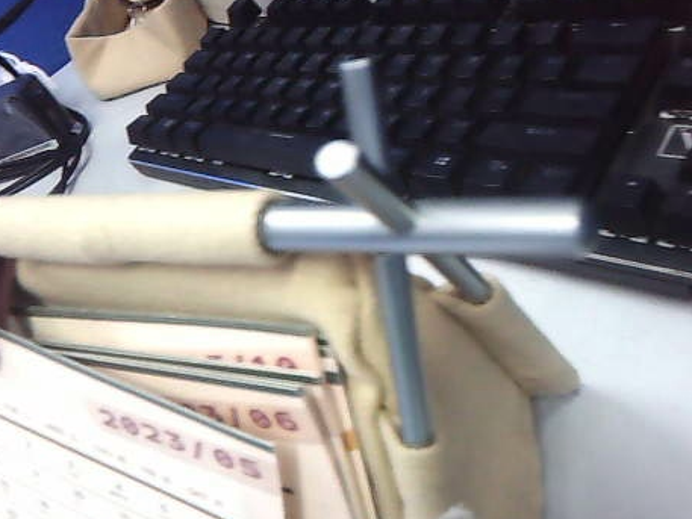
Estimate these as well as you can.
Can you tell how far the black keyboard near (482, 74) is from the camera? 30.3 cm
Quick one: depth of the spot at pixel (208, 254)? 11.3 cm
Straight-line distance, the spot at pixel (467, 185) to the black keyboard near (482, 74)? 6.8 cm
Checking: how far is the spot at pixel (467, 185) from my camera right now? 26.1 cm
What distance separates the spot at pixel (603, 350) from the camera? 23.7 cm
Tell me if the spot at pixel (615, 383) is beyond 31 cm from the camera. Reply YES or NO. NO
What is the direct line distance between the spot at pixel (182, 40) and the spot at pixel (603, 350)? 37.9 cm
What's the distance from my viewpoint to the spot at pixel (311, 386)? 11.9 cm
